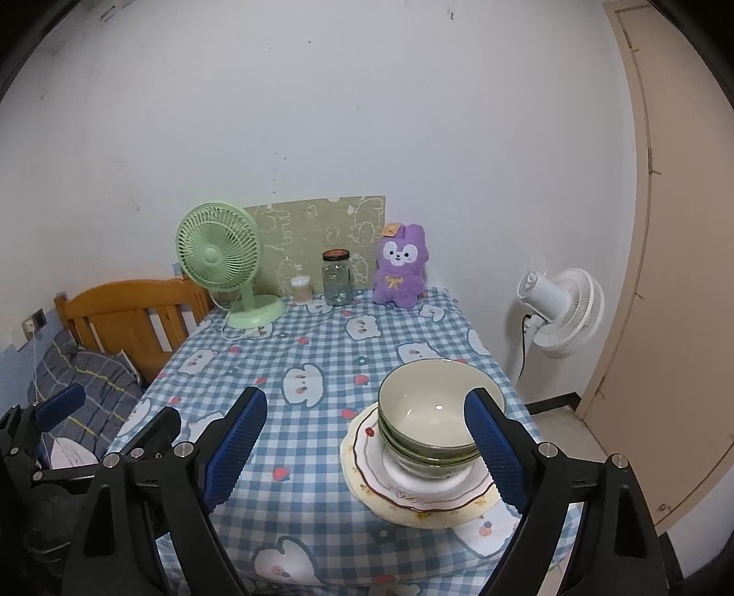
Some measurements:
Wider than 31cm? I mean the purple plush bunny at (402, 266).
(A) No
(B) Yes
(A) No
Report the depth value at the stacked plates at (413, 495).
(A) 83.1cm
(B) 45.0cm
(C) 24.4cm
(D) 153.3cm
(C) 24.4cm
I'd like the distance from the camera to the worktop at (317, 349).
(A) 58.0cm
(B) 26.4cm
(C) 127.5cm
(A) 58.0cm
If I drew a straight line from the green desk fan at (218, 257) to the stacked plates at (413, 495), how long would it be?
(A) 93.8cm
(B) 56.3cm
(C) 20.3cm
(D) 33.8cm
(B) 56.3cm
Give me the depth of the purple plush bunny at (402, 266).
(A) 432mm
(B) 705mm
(B) 705mm
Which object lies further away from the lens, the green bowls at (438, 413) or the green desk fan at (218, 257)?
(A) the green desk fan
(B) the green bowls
(A) the green desk fan
